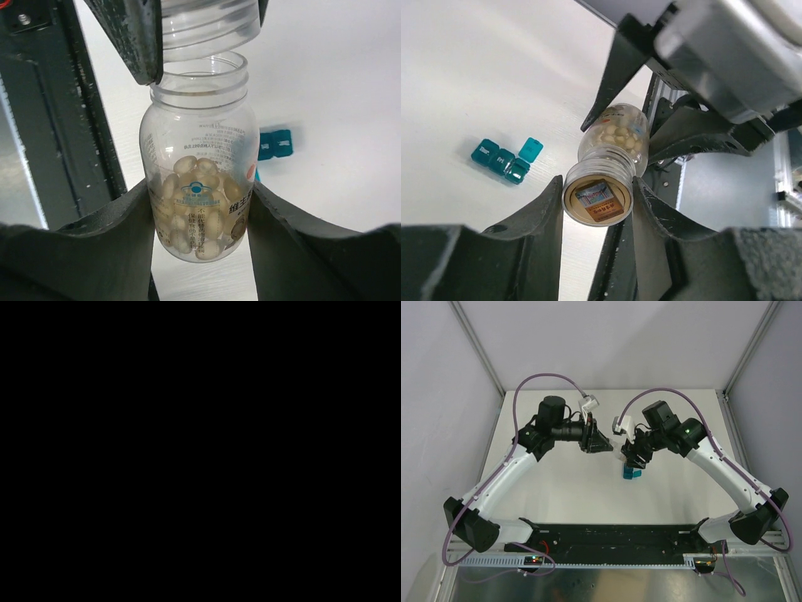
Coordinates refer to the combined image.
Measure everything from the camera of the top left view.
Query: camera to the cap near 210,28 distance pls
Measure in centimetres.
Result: approx. 7.2 cm
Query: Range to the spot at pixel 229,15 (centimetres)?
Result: approx. 7.3 cm
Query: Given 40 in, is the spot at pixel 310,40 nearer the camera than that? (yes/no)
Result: yes
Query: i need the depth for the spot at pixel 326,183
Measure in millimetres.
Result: approx. 388 mm
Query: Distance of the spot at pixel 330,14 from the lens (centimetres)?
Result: approx. 36.5 cm
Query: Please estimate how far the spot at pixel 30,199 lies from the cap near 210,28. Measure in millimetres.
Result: approx. 455 mm
